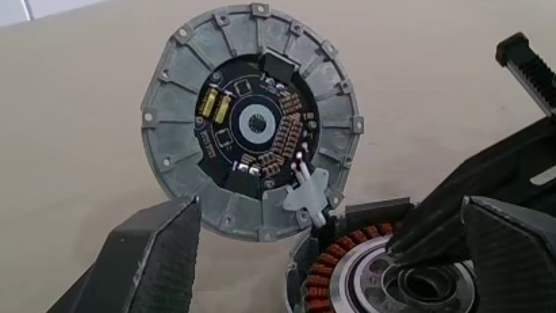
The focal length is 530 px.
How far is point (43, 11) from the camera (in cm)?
54.8
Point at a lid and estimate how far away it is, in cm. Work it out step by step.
Position in the image: (253, 125)
Edge pixels: (215, 231), (287, 15)
Size in pixels = √((287 - 215)² + (231 - 15)²) = 228 px
Actual size ≈ 7.7 cm
Distance = focal length × actual size / size in pixels = 530 × 7.7 / 228 = 17.9 cm
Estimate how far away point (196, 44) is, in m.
0.17
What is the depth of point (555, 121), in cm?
17.1
